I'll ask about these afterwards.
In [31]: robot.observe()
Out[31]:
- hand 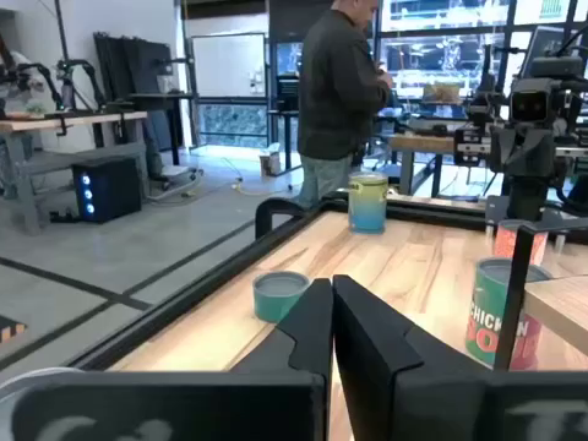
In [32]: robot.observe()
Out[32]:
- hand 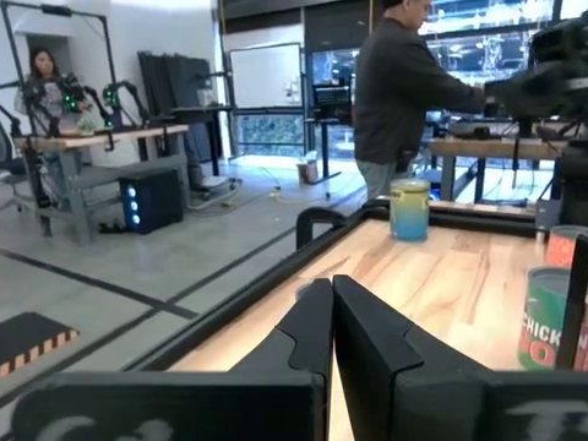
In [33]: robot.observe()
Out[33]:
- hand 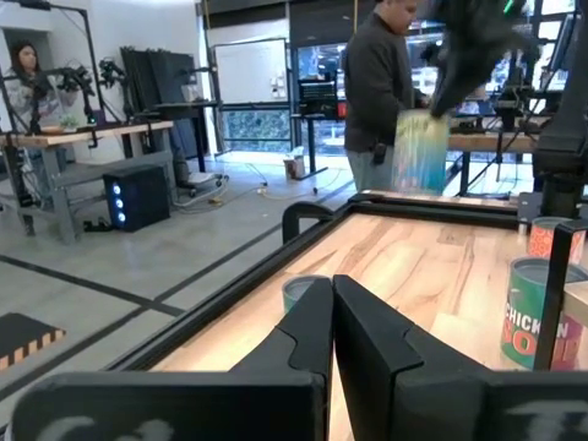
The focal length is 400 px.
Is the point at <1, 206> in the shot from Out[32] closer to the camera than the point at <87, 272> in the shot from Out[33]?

no

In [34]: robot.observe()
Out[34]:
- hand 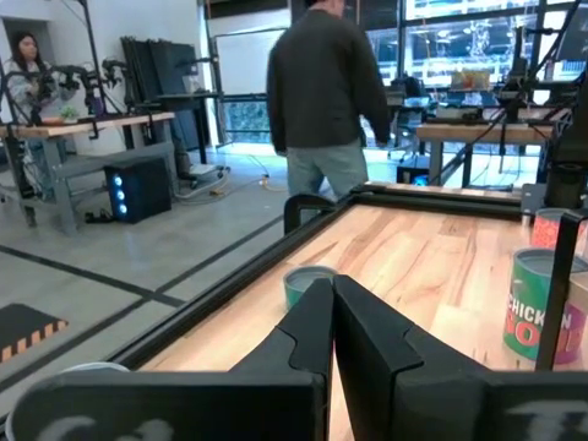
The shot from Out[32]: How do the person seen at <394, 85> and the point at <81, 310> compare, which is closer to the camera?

the person seen at <394, 85>

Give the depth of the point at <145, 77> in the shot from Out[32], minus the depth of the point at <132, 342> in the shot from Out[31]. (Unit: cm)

400 cm

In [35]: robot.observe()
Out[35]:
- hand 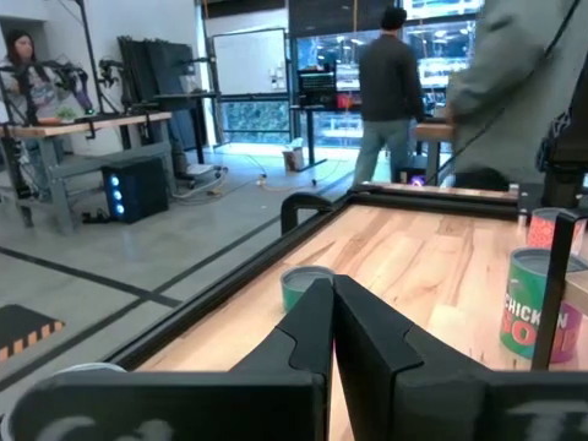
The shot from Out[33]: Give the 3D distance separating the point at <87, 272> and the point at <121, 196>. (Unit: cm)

approximately 84 cm

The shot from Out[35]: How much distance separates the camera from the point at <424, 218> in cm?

approximately 73 cm

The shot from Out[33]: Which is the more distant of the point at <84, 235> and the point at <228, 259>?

the point at <84, 235>

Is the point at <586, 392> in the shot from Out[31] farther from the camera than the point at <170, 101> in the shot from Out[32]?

no

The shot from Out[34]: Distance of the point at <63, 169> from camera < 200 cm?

no

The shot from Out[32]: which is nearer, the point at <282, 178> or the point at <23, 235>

the point at <23, 235>

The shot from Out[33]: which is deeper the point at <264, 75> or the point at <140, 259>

the point at <264, 75>

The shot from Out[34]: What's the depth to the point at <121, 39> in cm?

approximately 431 cm

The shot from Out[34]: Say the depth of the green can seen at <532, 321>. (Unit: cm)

approximately 35 cm

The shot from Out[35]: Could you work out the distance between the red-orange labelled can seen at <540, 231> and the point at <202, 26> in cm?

approximately 569 cm

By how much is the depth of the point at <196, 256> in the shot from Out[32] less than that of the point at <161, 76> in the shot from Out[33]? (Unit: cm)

138 cm

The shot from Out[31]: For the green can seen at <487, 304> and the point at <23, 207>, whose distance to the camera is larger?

the point at <23, 207>

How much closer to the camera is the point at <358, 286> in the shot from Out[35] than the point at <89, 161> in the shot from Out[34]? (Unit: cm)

319 cm

